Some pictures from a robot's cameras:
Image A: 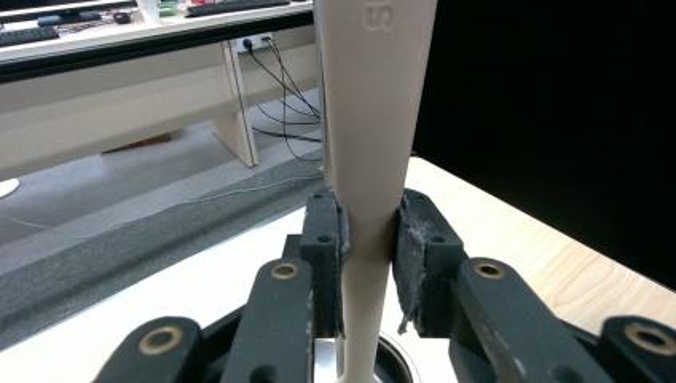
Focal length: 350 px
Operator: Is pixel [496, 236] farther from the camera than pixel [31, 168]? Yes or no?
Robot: No
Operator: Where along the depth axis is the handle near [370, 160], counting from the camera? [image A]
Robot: 8.3 centimeters
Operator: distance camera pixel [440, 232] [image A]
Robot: 8.1 centimeters
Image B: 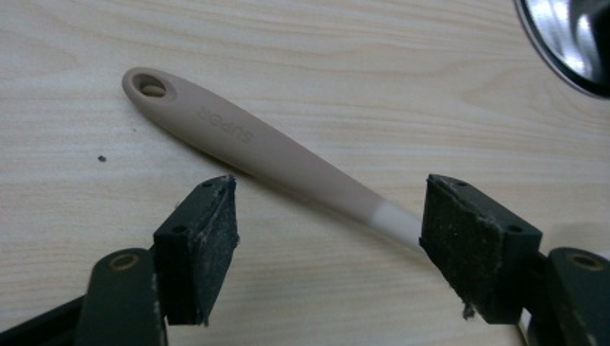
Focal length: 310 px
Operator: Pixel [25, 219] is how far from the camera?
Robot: 11.8 centimeters
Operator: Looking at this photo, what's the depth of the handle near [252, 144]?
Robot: 13.3 centimeters
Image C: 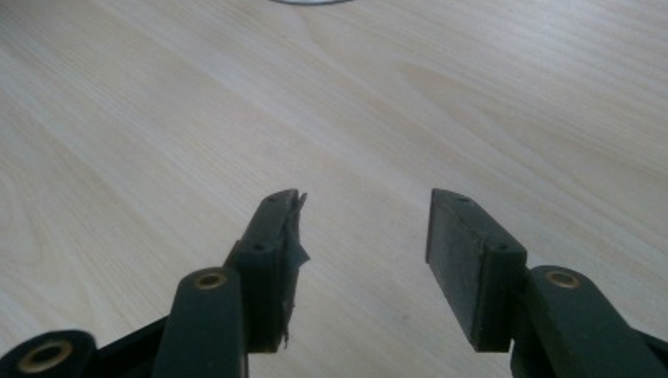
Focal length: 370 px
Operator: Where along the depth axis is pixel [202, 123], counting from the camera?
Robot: 19.4 centimeters
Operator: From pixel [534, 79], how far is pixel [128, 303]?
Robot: 21.4 centimeters
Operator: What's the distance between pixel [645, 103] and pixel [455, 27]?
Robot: 9.2 centimeters
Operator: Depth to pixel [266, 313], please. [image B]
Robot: 13.9 centimeters
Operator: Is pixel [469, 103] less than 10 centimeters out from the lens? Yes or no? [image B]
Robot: No
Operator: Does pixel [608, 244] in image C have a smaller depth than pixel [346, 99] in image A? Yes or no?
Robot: No
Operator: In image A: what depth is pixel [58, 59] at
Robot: 81.2 centimeters
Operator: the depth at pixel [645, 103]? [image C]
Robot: 15.8 centimeters
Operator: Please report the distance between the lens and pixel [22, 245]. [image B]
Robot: 11.6 centimeters
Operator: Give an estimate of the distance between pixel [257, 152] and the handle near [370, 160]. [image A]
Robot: 210.4 centimeters
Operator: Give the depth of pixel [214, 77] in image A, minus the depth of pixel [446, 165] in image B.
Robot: 140.6 centimeters
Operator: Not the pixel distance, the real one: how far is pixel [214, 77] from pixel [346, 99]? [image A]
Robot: 169.9 centimeters
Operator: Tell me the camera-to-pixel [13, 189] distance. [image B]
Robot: 11.8 centimeters
